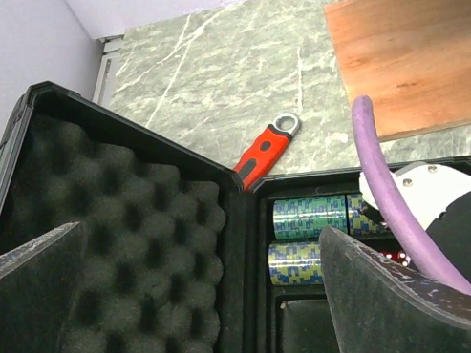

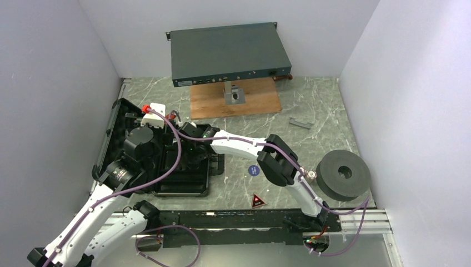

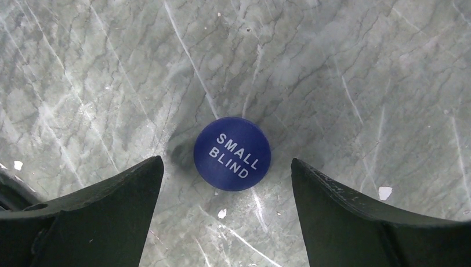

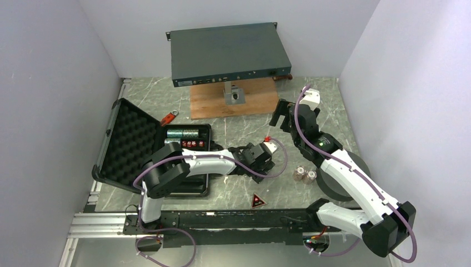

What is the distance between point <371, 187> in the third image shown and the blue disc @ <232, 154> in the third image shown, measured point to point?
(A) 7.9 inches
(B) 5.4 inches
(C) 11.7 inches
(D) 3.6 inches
D
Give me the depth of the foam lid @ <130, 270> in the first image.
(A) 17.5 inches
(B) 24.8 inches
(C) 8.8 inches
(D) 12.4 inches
D
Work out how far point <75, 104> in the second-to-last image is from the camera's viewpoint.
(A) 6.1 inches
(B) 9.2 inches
A
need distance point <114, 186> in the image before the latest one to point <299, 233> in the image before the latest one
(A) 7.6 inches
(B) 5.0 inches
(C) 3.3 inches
B
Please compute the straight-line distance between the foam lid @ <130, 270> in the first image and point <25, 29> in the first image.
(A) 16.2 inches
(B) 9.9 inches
A
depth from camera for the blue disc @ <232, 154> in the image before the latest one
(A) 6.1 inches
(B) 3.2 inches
A
